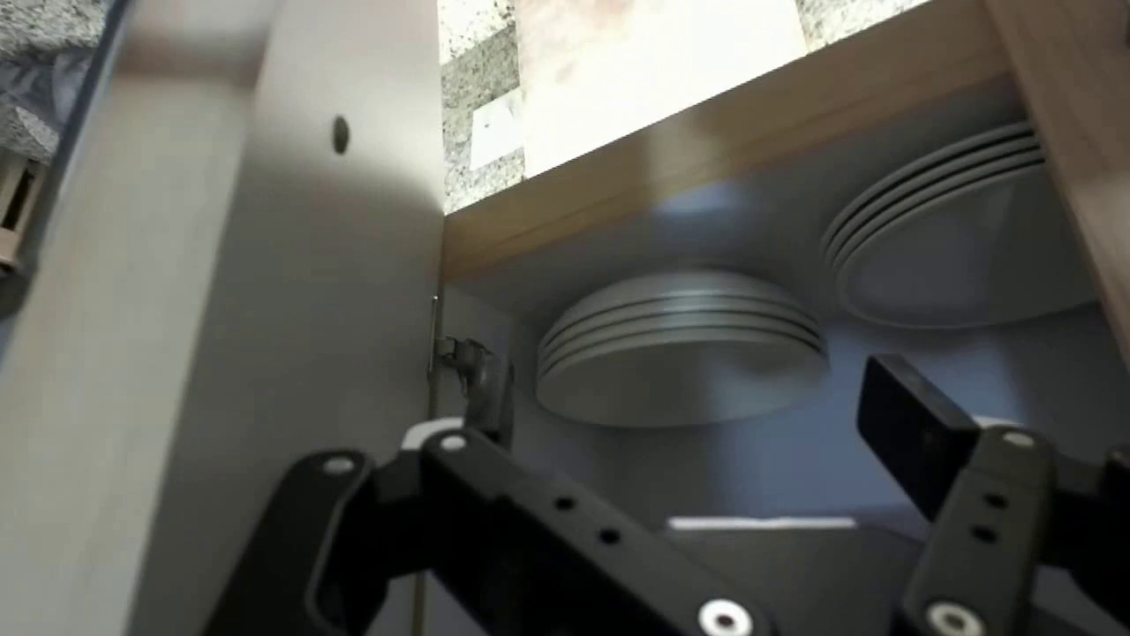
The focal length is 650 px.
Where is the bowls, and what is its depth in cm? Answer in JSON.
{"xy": [680, 352], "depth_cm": 46.2}
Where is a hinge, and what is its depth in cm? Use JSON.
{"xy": [481, 379], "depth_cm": 14.4}
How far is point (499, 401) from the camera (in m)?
0.13
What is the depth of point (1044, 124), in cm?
29.3
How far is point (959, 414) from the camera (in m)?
0.13
